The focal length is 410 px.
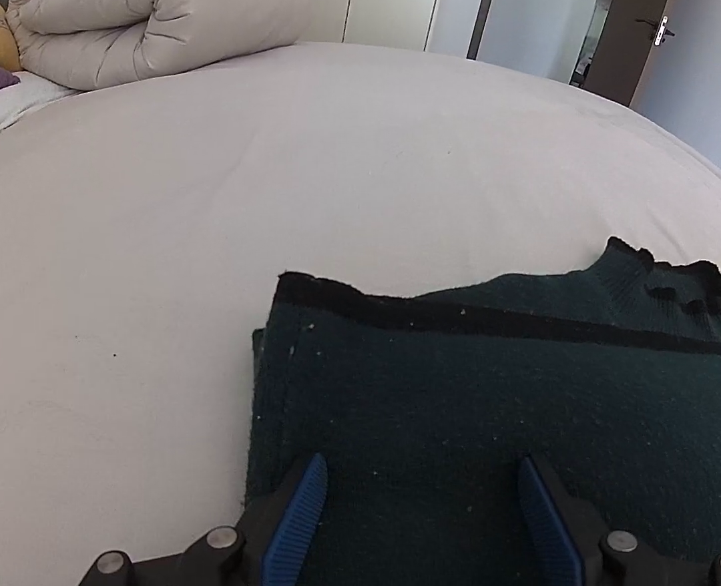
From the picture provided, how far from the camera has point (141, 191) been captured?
258 mm

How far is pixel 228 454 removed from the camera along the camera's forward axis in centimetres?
12.2

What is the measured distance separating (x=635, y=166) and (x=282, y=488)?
23.14 inches

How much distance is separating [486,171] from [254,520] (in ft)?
1.057

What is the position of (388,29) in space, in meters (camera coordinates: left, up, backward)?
(-0.083, 1.340, -1.752)

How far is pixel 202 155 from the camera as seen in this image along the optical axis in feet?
1.016

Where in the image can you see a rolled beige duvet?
(154, 20)

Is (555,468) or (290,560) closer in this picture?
(290,560)

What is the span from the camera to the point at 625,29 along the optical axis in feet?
5.149

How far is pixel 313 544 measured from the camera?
0.095 meters

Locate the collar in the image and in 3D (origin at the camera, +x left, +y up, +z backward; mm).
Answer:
[668, 287], at (-193, 10, -205)

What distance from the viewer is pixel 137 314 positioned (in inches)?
6.55

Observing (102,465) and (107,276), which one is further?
(107,276)

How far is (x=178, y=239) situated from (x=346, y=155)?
16.5 centimetres

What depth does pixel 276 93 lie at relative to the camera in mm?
490

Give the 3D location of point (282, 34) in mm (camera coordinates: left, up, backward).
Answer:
(237, 707, -937)

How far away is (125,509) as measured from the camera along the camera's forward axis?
101 mm

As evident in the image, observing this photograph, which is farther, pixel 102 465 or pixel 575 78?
pixel 575 78

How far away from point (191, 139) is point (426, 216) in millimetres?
239
